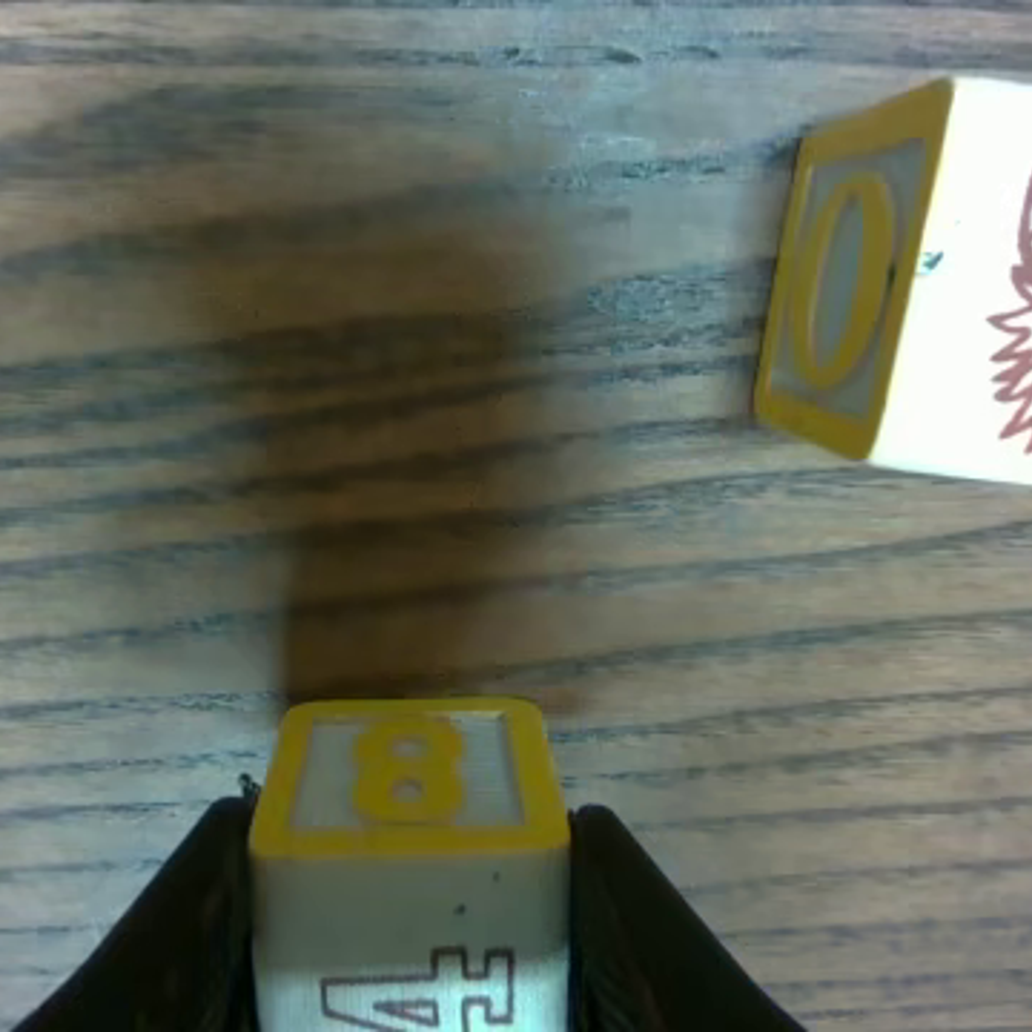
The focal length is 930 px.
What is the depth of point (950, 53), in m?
0.094
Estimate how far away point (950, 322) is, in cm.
7.1
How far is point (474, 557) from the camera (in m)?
0.106
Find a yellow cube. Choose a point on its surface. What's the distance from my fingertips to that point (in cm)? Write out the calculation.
Where the fingertips would meet: at (439, 854), depth: about 9.5 cm
Yellow cube: at (408, 847), depth: about 8.0 cm
Forward = object depth - fingertip depth = 8.0 - 9.5 = -1.5 cm
Right of the fingertips: about -0.3 cm
Down from the fingertips: about -0.6 cm
Distance = sqrt(forward^2 + right^2 + down^2) = sqrt((-1.5)^2 + (-0.3)^2 + (-0.6)^2) = 1.6 cm
